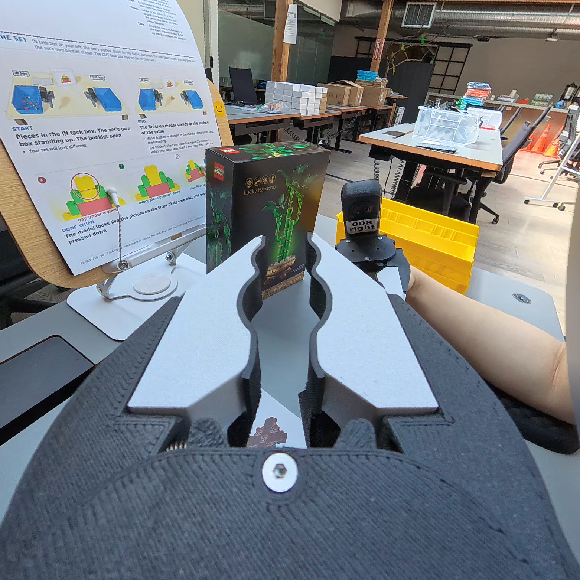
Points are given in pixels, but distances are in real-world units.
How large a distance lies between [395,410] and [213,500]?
0.04 m

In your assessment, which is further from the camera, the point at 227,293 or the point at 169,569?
the point at 227,293

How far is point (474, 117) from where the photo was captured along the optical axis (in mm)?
1677

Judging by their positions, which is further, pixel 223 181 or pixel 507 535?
pixel 223 181

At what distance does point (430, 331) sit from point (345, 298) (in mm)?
26

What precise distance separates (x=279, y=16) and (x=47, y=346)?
5072 millimetres

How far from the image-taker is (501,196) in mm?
3844

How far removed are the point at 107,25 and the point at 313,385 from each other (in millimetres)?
471

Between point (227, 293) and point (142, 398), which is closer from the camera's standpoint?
point (142, 398)

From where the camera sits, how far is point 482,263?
2.34m

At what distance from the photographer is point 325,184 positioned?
3571 mm

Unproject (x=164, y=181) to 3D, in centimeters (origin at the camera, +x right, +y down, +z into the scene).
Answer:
(-17.6, -15.4, 40.6)

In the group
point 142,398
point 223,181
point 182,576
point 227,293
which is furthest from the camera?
point 223,181

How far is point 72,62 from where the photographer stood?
0.30 m

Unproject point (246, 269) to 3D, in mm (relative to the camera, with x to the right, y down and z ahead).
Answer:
(-16, -8, 107)

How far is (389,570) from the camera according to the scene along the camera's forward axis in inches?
1.73

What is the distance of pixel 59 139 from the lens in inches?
11.91

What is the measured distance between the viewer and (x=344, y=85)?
13.460 feet

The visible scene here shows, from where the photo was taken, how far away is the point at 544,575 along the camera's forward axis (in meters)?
0.05

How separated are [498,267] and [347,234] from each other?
247.0 centimetres

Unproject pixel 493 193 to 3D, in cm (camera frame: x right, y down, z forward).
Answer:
(275.1, -132.3, 393.9)

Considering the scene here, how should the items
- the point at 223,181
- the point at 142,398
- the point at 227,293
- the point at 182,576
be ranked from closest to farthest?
the point at 182,576
the point at 142,398
the point at 227,293
the point at 223,181

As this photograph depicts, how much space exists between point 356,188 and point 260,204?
143 mm
